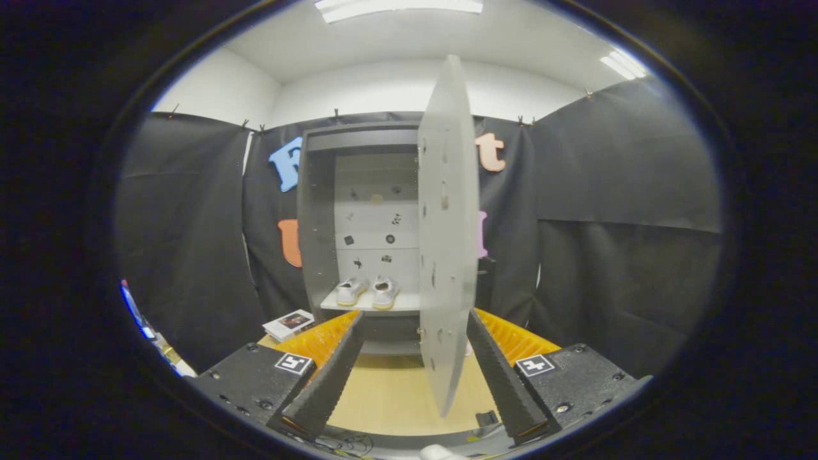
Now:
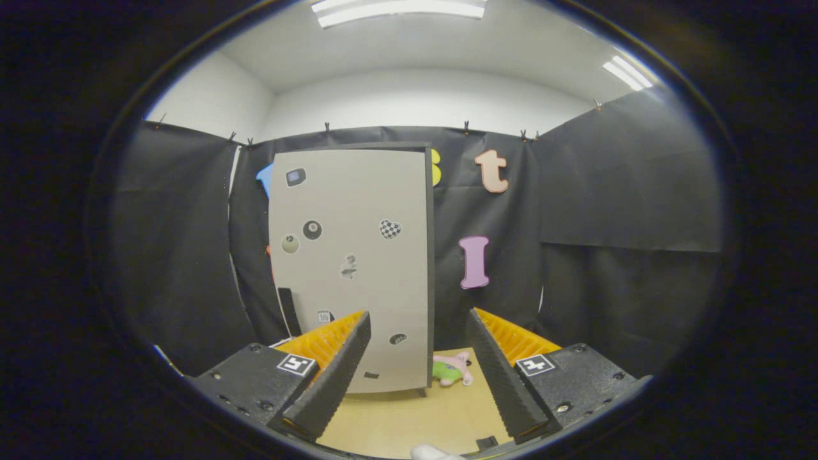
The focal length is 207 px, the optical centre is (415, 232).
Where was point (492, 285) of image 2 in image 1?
[490, 257]
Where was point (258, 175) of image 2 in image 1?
[271, 157]
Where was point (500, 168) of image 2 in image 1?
[497, 150]
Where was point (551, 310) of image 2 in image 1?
[549, 286]
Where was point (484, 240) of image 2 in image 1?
[483, 214]
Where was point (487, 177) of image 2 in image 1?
[486, 157]
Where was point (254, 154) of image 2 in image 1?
[266, 139]
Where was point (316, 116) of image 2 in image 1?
[324, 104]
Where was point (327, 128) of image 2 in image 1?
[336, 113]
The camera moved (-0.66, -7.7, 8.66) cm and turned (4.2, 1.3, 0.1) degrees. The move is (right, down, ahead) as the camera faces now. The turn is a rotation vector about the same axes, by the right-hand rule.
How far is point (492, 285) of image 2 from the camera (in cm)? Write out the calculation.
Match in image 1: (490, 257)
Lens distortion: too large to triangulate
Depth ≈ 104.2 cm
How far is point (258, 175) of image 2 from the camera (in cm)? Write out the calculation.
Match in image 1: (271, 157)
Lens distortion: too large to triangulate
Depth ≈ 92.1 cm
